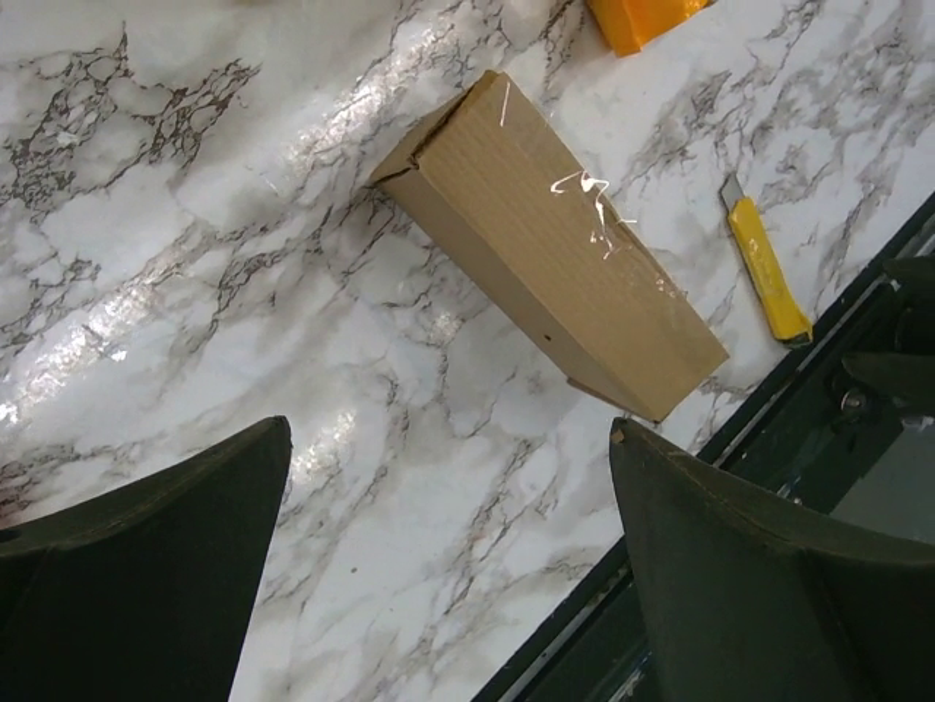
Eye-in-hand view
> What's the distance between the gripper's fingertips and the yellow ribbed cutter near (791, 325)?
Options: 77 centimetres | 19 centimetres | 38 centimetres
38 centimetres
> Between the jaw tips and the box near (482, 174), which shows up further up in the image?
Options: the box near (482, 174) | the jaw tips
the box near (482, 174)
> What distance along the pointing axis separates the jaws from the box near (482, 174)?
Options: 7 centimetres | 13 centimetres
13 centimetres
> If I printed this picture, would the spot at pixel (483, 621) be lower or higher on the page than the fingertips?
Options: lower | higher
lower
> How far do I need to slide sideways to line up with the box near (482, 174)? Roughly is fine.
1 centimetre right
